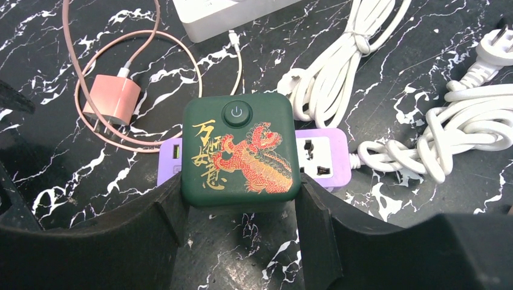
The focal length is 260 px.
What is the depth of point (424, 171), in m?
0.191
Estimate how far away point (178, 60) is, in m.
0.289
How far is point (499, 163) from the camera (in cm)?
22.0
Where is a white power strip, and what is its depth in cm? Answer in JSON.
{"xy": [209, 16], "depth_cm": 26.6}
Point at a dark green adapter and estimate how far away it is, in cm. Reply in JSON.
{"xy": [239, 156], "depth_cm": 12.3}
